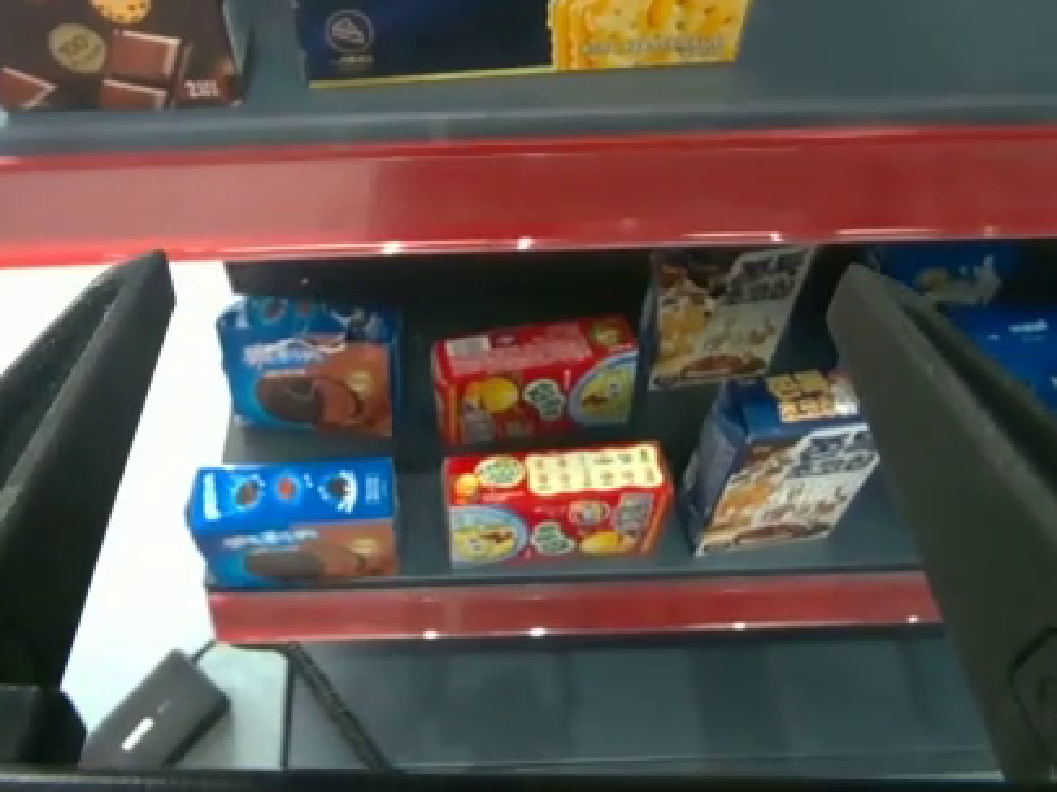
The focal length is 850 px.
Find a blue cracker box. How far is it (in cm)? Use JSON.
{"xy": [286, 520], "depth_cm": 53.6}
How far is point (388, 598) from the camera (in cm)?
59.0
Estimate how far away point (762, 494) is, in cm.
55.0
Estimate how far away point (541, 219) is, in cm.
30.4
